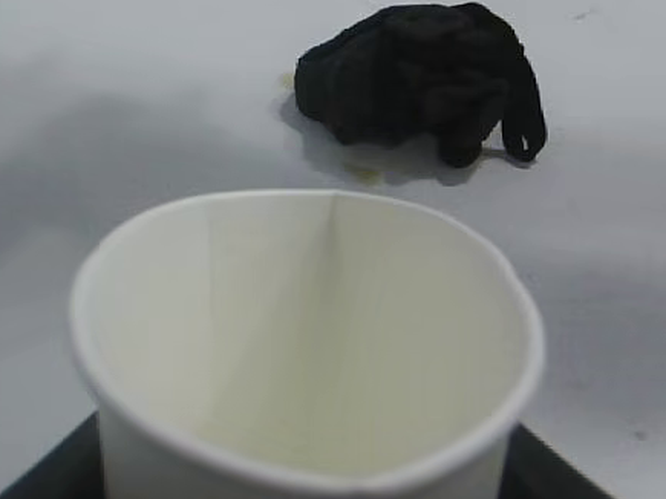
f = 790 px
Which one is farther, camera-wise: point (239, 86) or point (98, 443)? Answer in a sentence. Of point (239, 86) and point (98, 443), the one farther from the camera is point (239, 86).
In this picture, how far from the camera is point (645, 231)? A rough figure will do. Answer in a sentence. The distance from the camera to point (645, 231) comes out to 299 mm.
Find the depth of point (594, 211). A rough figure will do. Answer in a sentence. The camera sees point (594, 211) at a depth of 304 mm.
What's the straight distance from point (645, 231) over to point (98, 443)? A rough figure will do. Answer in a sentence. The estimated distance from point (98, 443) to point (645, 231) is 255 mm.
